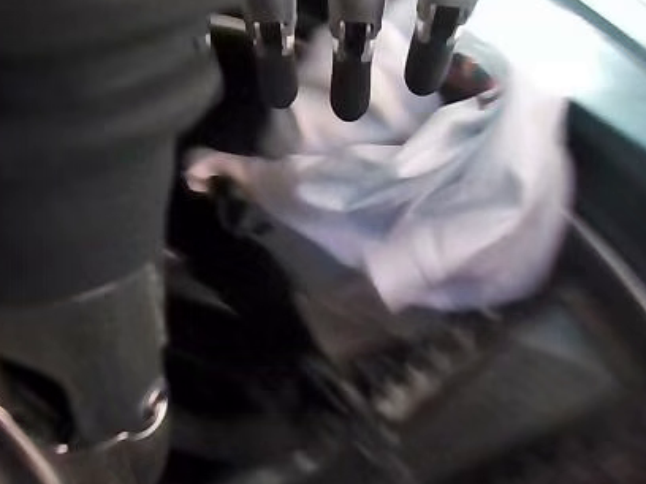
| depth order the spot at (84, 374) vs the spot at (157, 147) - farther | the spot at (84, 374) |
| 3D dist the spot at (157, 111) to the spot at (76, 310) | 3.6 cm |
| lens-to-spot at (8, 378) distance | 9.0 cm |
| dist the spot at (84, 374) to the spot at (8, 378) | 1.6 cm |
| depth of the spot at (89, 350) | 8.4 cm |
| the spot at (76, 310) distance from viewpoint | 7.6 cm |
